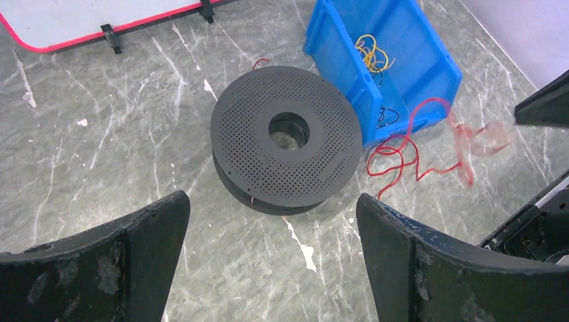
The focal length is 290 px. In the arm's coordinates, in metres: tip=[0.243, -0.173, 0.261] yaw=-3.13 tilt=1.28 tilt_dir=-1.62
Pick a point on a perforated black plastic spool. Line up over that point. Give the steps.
Perforated black plastic spool: pixel (289, 179)
Going straight down, the gripper lands at: (241, 247)
Error right in the image: about 0.050 m
Error up in the image: about 0.074 m
Image right, in the arm's axes = (cos(yaw), sin(yaw)) = (cos(-3.13), sin(-3.13)) = (-1.000, -0.012)
Image up, in the arm's axes = (-sin(yaw), cos(yaw)) = (0.012, -1.000)
Move = error right * image right + error up * image up = 0.050 * (-1.000, -0.012) + 0.074 * (0.012, -1.000) = (-0.049, -0.075) m
New position = tip + move = (0.243, -0.173) + (-0.049, -0.075) = (0.194, -0.248) m
Length of the move = sqrt((-0.049)^2 + (-0.075)^2) = 0.090 m
Lined up before moving (within 0.02 m)? 0.090 >= 0.02, so no
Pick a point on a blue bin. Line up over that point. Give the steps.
Blue bin: pixel (423, 76)
Going straight down, the gripper lands at: (241, 247)
Error right in the image: about 0.266 m
Error up in the image: about 0.261 m
Image right, in the arm's axes = (cos(yaw), sin(yaw)) = (cos(-3.13), sin(-3.13)) = (-1.000, -0.012)
Image up, in the arm's axes = (-sin(yaw), cos(yaw)) = (0.012, -1.000)
Move = error right * image right + error up * image up = 0.266 * (-1.000, -0.012) + 0.261 * (0.012, -1.000) = (-0.263, -0.264) m
New position = tip + move = (0.243, -0.173) + (-0.263, -0.264) = (-0.020, -0.437) m
Length of the move = sqrt((-0.263)^2 + (-0.264)^2) = 0.373 m
Lined up before moving (within 0.02 m)? 0.373 >= 0.02, so no
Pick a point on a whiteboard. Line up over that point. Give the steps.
Whiteboard: pixel (50, 25)
Going straight down, the gripper lands at: (241, 247)
Error right in the image: about -0.277 m
Error up in the image: about 0.274 m
Image right, in the arm's axes = (cos(yaw), sin(yaw)) = (cos(-3.13), sin(-3.13)) = (-1.000, -0.012)
Image up, in the arm's axes = (-sin(yaw), cos(yaw)) = (0.012, -1.000)
Move = error right * image right + error up * image up = -0.277 * (-1.000, -0.012) + 0.274 * (0.012, -1.000) = (0.280, -0.271) m
New position = tip + move = (0.243, -0.173) + (0.280, -0.271) = (0.523, -0.444) m
Length of the move = sqrt(0.280^2 + (-0.271)^2) = 0.390 m
Lined up before moving (within 0.02 m)? 0.390 >= 0.02, so no
